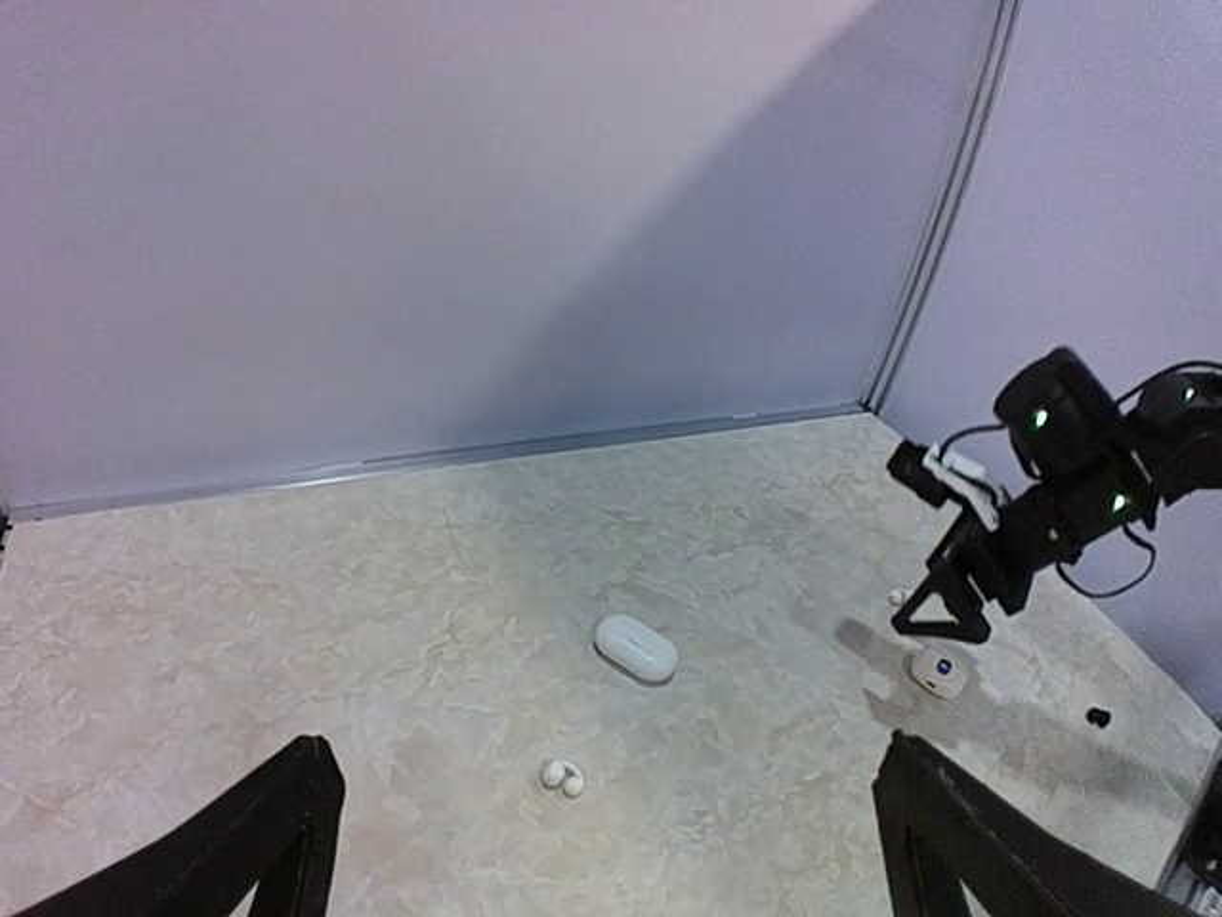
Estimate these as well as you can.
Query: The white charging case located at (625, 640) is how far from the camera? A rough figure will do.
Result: Approx. 0.47 m.
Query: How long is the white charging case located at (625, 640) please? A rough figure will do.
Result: Approx. 0.07 m.
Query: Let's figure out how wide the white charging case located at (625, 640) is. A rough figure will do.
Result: Approx. 0.03 m.
